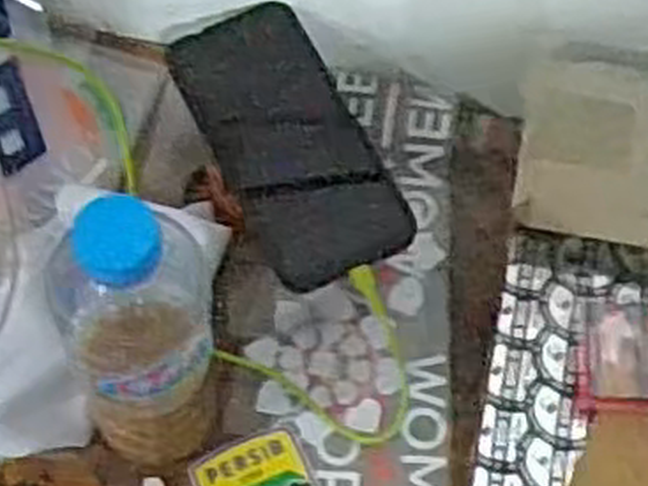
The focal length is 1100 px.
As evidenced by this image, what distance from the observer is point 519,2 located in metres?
0.633

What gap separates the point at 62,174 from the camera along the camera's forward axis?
2.263ft

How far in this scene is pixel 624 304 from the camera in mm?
577

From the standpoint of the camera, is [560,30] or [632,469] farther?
[560,30]

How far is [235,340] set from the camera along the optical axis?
2.065 feet

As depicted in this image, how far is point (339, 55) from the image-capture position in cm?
68.8

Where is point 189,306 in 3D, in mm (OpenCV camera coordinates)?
(-57, 27, 462)

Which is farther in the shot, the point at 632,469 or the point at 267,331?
the point at 267,331

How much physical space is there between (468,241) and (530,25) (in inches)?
5.02

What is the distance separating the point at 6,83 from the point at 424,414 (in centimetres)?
32.9

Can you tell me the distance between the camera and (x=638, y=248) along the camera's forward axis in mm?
602

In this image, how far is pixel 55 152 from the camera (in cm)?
69.1

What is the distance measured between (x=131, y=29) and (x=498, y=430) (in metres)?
0.360

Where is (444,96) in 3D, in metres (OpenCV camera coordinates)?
(0.073, -0.090, 0.698)

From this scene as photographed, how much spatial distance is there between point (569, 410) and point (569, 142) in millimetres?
142

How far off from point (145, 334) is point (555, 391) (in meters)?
0.233

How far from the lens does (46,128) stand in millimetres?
693

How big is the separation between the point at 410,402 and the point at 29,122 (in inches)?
11.63

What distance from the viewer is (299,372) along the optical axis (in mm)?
623

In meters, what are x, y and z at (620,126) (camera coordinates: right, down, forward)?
(0.155, -0.060, 0.603)

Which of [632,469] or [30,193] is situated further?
[30,193]
